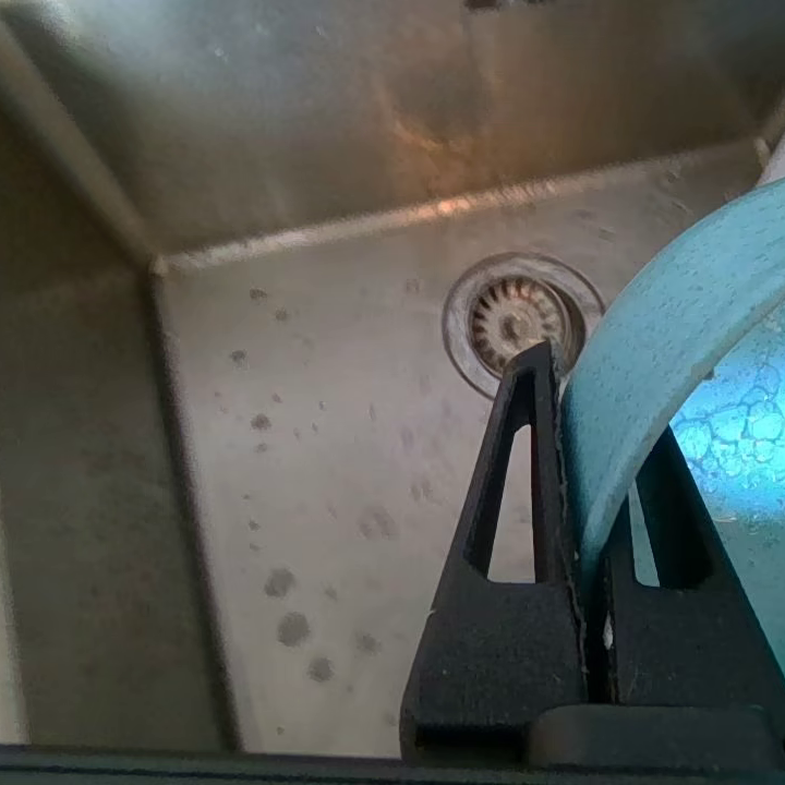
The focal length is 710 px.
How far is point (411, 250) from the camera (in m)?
0.50
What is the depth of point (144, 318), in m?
0.44
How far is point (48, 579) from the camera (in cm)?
24.4
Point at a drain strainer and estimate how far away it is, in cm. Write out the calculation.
Location: (520, 303)
Opposite edges: (445, 342), (594, 290)
Apparent size = sqrt((594 - 445)^2 + (342 - 290)^2) = 158 px
Real size ≈ 11.5 cm
Distance from the camera = focal length * real size / apparent size = 710 * 11.5 / 158 = 51.7 cm
